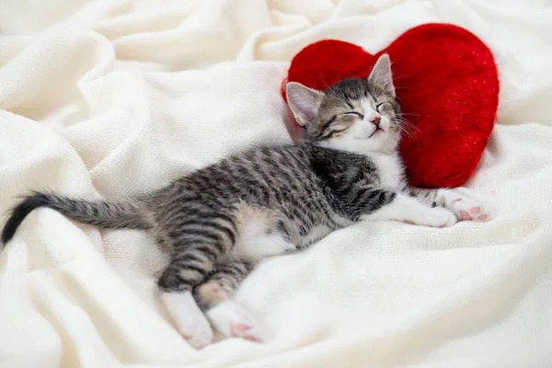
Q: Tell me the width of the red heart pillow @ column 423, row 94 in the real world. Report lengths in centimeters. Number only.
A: 17.0
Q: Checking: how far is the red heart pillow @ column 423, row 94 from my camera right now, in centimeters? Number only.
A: 68.9
